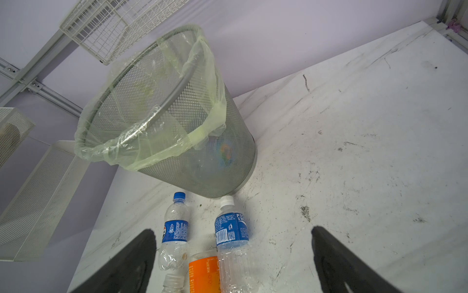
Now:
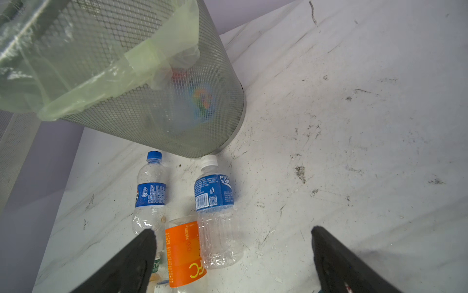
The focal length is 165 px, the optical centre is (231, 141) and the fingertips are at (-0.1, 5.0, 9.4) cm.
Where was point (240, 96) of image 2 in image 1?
[252, 146]
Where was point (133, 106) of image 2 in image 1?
[180, 160]
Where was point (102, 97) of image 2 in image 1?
[168, 157]
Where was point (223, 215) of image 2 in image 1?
[240, 250]
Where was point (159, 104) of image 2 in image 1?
[195, 157]
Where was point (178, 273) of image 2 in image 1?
out of view
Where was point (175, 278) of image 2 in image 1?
out of view
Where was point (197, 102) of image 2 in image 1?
[221, 154]
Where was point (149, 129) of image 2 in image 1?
[182, 175]
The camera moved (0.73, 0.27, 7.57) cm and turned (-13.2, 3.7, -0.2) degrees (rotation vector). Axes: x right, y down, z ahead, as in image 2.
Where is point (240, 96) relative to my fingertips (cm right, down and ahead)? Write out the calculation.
Same point in image 1: (252, 146)
Lens distortion: small, but non-square pixels can throw off triangulation
Depth ≈ 32.6 cm
Right of the camera ≈ 1.8 cm
Down from the camera ≈ -8.4 cm
Offset = (right, down, depth) - fingertips = (1.8, -8.4, 32.6) - (-0.1, 5.0, 9.4) = (1.9, -13.4, 23.2) cm
Between the fingers? no
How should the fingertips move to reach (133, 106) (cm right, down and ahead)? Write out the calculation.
Same point in image 1: (180, 160)
Lens distortion: small
With the camera's turn undone = (180, 160) rotated by (13.2, -3.7, 0.2) degrees = (168, 122)
Parallax in x = 168 - 133 = 35 px
Pixels from centre = 168 - 231 = -63 px
Depth = (focal length · move right - pixels from centre · move ahead) / parallax = (165 · 0.73 - (-63) · 7.57) / 35 = (120.45 - (-476.91)) / 35 = 597.36 / 35 = 17.1 cm
Right of the camera = (x - centre x) · depth / focal length = (133 - 231) · 17.1 / 165 = -10.2 cm
Down from the camera = (y - centre y) · depth / focal length = (106 - 141) · 17.1 / 165 = -3.6 cm
Offset = (right, down, depth) - fingertips = (-10.2, -3.6, 17.1) - (-0.1, 5.0, 9.4) = (-10.1, -8.6, 7.7) cm
Between the fingers? no
